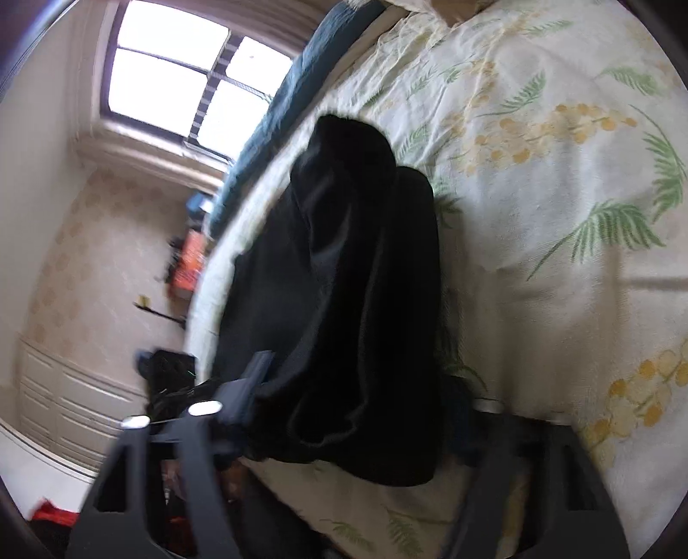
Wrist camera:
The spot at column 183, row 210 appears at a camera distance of 2272 mm.
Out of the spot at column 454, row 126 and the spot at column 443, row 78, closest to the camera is the spot at column 454, row 126.
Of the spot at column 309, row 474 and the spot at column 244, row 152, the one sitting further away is the spot at column 244, row 152.
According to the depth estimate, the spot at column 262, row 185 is 755 mm from the camera.
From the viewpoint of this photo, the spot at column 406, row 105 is 213 mm away.
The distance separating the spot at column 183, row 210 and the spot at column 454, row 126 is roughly 2859 mm.
